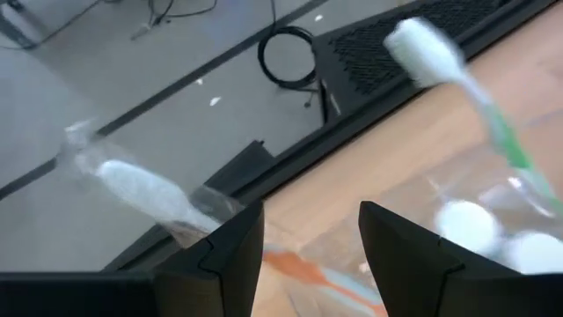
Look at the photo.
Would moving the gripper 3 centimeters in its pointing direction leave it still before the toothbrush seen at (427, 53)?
Nope

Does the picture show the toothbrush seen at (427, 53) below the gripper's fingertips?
Nope

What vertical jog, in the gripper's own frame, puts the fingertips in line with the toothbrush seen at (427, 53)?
5.7 centimeters up

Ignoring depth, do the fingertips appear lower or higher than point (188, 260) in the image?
Higher

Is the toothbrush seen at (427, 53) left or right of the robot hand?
Right

